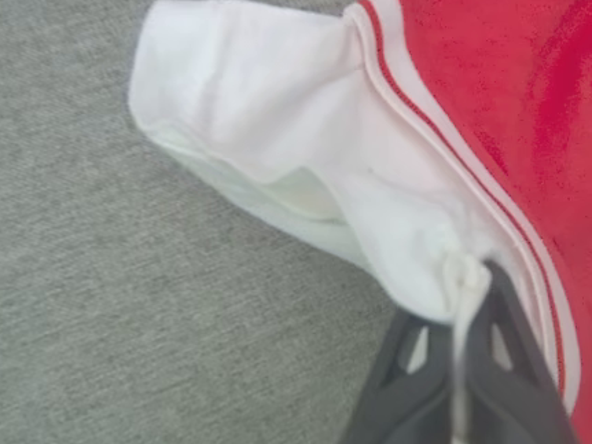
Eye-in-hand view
Where along the depth axis is point (543, 128), counting from the camera in cm? Roughly is fine. Say it as you would aloud.
Answer: nineteen centimetres
Checking: how far is point (105, 172) from my camera right now in cm? Roughly is fine. Say it as you would aloud.
Answer: eighteen centimetres
Give me the range from the camera to point (172, 267). [cm] Roughly is fine. Say it as you would aloud.
Answer: eighteen centimetres
Determine whether point (40, 112) is located at a distance greater than 30 centimetres from the camera. True or false?
Answer: false
Report the depth value at point (98, 102). [cm] Roughly is fine. Say it as you would aloud.
Answer: nineteen centimetres
Depth reading at point (242, 436) in cm? Roughly is fine. Say it as you would aloud.
Answer: seventeen centimetres
How far into the scene is point (28, 404), counting from the camera in cm? Roughly is fine. Say it as you would aloud.
Answer: seventeen centimetres
